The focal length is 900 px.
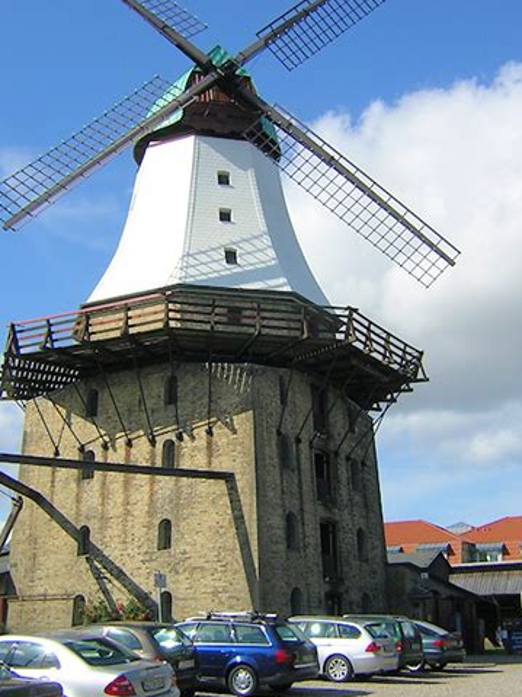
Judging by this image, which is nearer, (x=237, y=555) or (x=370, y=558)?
(x=237, y=555)

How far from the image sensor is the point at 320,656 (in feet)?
65.4

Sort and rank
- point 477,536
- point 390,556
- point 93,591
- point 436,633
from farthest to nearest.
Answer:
point 477,536
point 390,556
point 93,591
point 436,633

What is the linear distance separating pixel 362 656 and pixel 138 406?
13.5 metres

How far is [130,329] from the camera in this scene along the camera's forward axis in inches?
1167

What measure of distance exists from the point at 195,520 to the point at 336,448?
703 cm

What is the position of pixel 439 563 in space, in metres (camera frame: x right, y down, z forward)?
(8.29, 9.97, 41.47)

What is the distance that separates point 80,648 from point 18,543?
19.8m

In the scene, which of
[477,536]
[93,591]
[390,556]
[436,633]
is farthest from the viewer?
[477,536]

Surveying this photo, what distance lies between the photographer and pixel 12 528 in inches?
1189

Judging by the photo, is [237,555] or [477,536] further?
[477,536]

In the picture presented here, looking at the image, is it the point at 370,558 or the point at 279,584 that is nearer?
the point at 279,584

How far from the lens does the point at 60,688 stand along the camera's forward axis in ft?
36.1

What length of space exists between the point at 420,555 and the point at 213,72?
23236 millimetres

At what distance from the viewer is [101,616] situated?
28.1m

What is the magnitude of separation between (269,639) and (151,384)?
48.2 feet

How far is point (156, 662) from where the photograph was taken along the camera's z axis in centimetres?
1267

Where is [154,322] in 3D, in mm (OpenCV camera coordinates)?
(-3409, -842, 28833)

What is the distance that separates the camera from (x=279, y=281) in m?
31.7

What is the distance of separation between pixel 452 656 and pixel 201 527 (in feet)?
27.9

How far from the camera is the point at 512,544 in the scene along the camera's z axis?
2177 inches

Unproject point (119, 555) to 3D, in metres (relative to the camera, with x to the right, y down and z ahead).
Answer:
(-4.55, 6.66, 29.02)

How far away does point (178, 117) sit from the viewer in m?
35.5
